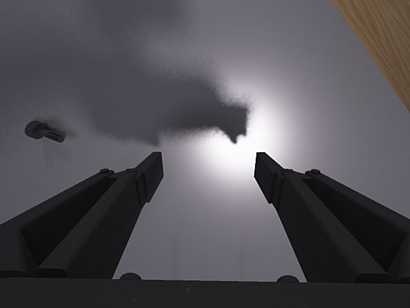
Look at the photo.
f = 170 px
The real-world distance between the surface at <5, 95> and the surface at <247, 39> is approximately 0.258 m.
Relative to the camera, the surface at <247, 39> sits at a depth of 0.161 m.
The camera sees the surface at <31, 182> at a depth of 0.211 m.
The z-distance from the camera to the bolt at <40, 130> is 0.177 m.
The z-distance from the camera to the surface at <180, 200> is 0.218 m.
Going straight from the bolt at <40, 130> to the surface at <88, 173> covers 0.064 m.
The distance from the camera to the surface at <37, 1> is 0.153 m.
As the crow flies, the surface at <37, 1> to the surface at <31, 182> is 0.195 m.
